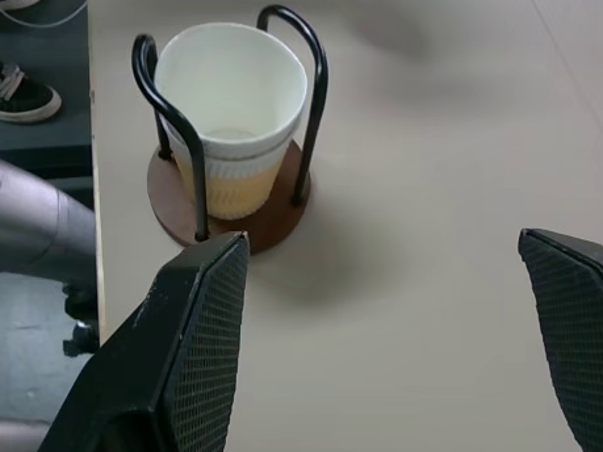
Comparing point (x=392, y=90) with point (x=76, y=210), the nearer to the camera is point (x=392, y=90).
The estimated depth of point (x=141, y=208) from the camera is 0.33 meters.
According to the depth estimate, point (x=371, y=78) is 0.40 meters from the camera.
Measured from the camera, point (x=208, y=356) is 0.08 meters away.
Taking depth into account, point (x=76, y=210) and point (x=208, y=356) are 0.54 meters apart.
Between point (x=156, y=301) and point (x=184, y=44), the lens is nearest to point (x=156, y=301).
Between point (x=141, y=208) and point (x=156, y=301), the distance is 0.27 meters.
